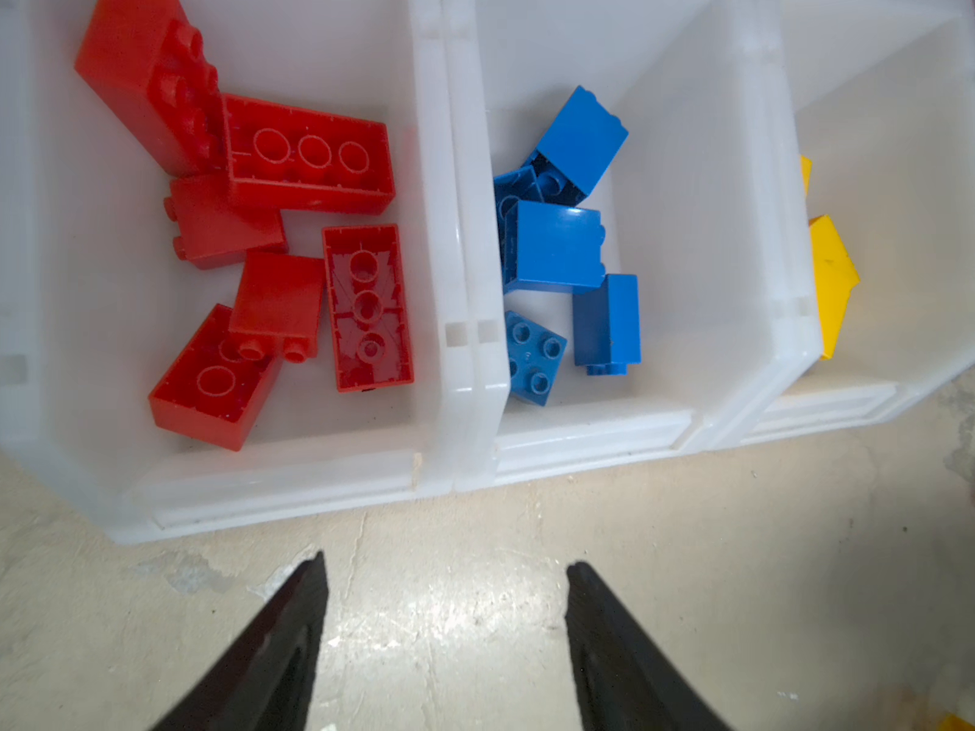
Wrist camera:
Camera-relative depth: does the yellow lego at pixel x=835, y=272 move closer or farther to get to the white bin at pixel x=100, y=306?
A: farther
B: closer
B
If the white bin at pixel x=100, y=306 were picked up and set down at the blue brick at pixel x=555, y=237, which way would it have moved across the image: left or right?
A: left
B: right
B
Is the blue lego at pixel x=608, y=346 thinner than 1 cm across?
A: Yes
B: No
B
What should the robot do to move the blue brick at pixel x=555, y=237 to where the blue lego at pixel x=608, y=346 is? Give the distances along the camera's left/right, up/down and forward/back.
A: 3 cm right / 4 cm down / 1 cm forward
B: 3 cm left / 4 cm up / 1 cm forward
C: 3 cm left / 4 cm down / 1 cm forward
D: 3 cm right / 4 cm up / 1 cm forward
A
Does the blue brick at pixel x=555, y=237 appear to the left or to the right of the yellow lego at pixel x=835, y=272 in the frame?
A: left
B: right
A
